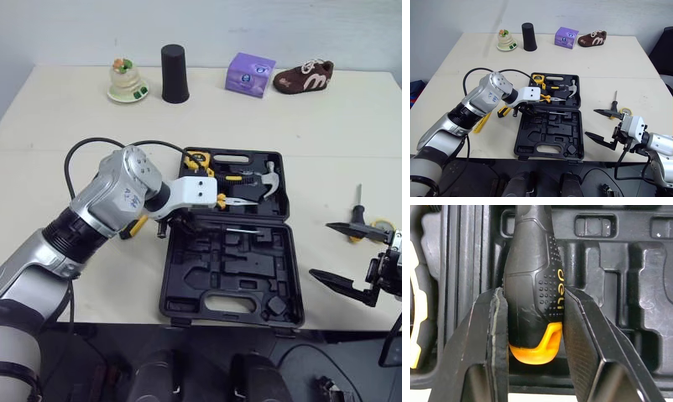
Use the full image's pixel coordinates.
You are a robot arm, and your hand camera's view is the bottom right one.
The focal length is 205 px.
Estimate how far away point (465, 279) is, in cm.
10.2
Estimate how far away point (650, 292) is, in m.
0.107
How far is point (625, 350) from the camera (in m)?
0.058
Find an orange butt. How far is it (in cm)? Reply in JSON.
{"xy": [540, 352], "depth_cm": 8.0}
